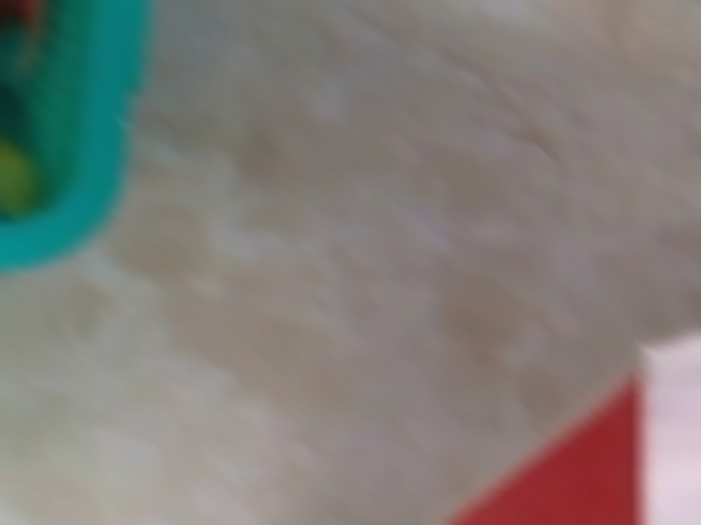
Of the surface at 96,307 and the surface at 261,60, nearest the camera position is the surface at 96,307.
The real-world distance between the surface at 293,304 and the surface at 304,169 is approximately 63 millimetres.
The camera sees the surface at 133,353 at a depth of 410 millimetres.
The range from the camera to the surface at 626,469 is 154 millimetres.
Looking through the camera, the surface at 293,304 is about 433 millimetres away.
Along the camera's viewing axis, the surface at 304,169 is 461 millimetres out.
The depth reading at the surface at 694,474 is 231 millimetres.
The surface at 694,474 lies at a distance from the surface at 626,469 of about 87 millimetres.
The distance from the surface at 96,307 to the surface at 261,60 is 135 millimetres.
